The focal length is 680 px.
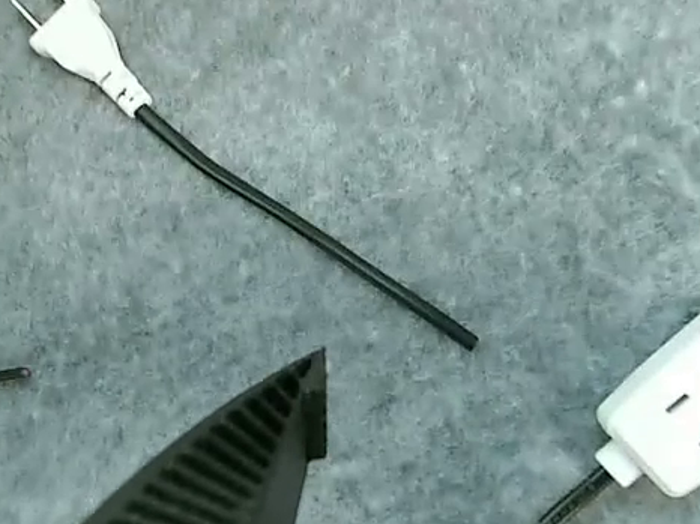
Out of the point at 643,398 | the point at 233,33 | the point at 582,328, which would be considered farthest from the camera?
the point at 233,33

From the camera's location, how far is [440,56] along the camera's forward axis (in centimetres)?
20.4

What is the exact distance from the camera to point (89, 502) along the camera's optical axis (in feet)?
0.72

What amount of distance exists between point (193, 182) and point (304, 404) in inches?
4.61

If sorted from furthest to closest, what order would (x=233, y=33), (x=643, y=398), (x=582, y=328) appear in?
(x=233, y=33)
(x=582, y=328)
(x=643, y=398)

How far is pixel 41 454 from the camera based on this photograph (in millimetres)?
224

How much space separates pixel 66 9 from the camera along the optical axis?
0.22 meters

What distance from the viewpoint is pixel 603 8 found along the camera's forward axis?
0.20 m

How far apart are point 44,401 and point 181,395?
4.8cm

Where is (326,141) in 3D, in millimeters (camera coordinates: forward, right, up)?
(210, -7, 37)

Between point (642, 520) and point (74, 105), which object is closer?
point (642, 520)

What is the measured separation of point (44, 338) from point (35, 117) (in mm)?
73

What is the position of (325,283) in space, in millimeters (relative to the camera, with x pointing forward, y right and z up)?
(208, -8, -6)

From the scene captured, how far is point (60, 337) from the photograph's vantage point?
0.735 feet

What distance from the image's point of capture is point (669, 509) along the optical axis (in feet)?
0.63

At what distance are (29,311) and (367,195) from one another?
11.9cm

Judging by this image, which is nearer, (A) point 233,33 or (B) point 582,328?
(B) point 582,328

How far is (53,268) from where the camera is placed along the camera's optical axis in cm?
22.5

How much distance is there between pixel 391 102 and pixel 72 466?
6.10 inches

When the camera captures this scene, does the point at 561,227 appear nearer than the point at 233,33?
Yes

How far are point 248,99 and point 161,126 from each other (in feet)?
0.10

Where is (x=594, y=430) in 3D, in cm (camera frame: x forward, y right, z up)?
(19.4, 7.0, -4.8)

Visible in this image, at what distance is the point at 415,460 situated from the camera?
0.20 metres
